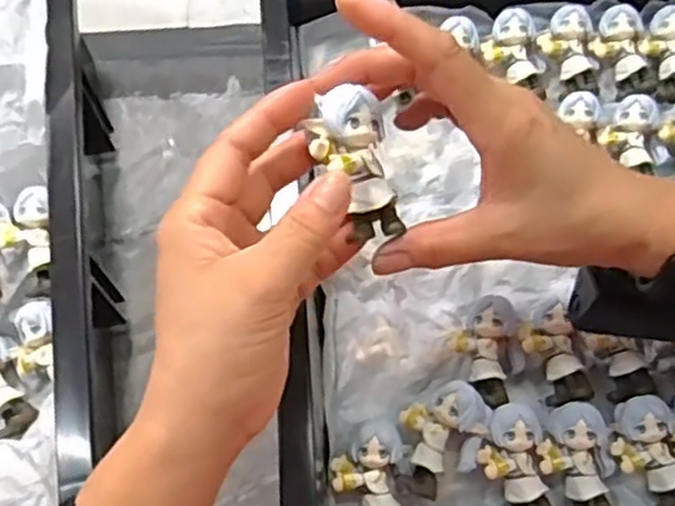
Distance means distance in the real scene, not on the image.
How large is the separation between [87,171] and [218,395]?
27.8 centimetres

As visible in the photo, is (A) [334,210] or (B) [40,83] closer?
(A) [334,210]

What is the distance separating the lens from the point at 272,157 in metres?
0.305

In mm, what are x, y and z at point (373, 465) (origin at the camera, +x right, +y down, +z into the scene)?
(18, 106, 351)

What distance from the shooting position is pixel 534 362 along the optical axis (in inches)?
15.44

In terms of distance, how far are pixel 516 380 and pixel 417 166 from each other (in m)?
0.147

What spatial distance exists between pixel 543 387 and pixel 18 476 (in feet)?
0.909

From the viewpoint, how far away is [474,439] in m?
0.358

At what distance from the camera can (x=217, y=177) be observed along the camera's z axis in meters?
0.278

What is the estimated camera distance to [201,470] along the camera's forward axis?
0.845 feet

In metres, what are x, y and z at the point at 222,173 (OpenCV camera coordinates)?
(-0.042, -0.029, 0.280)

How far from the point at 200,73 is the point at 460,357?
275 millimetres

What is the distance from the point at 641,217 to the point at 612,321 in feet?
0.229

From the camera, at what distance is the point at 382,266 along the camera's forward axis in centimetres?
30.5

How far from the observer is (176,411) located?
9.63 inches

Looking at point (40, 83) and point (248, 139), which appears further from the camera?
point (40, 83)

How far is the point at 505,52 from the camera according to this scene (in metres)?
0.461

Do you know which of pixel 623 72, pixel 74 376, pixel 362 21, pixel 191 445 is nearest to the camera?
pixel 191 445

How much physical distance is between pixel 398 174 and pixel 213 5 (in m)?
0.202

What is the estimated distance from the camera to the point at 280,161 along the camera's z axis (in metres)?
0.307

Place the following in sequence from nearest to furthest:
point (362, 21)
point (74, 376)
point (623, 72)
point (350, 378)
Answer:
point (362, 21) → point (74, 376) → point (350, 378) → point (623, 72)

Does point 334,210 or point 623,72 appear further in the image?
point 623,72

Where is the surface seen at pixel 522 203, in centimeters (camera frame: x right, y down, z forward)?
(7.5, -2.0, 29.0)
